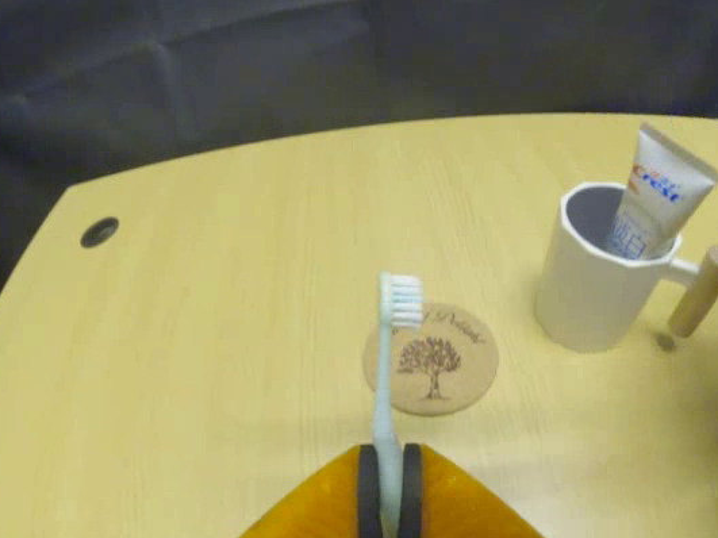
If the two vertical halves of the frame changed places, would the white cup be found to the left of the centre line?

Yes

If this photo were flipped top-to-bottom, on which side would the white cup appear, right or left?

Right

